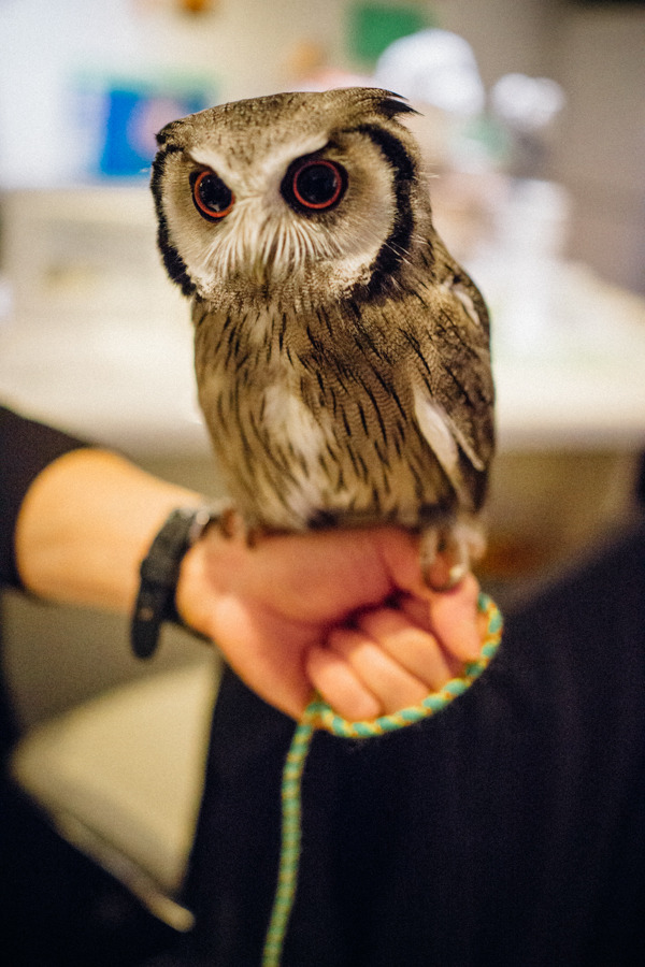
width across the owl = 9.2 centimetres
